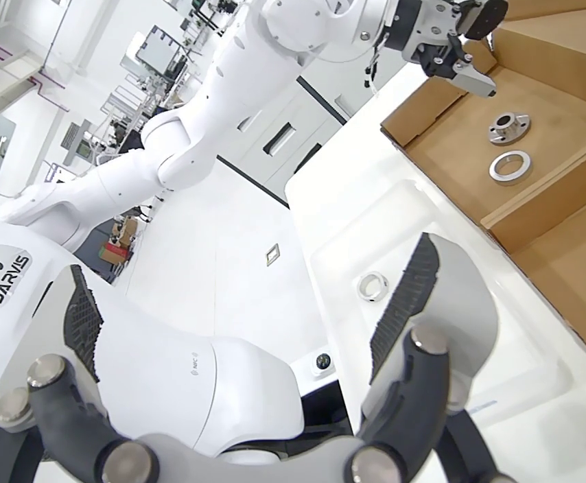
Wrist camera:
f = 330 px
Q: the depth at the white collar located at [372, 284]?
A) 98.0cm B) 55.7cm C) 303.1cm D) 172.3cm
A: B
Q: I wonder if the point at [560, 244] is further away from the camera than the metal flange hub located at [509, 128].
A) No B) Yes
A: A
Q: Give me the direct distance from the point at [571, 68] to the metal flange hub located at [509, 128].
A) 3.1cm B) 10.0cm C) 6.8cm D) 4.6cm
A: B
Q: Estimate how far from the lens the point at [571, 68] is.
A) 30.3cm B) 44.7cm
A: B
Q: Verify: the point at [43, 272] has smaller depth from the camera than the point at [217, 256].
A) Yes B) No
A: A
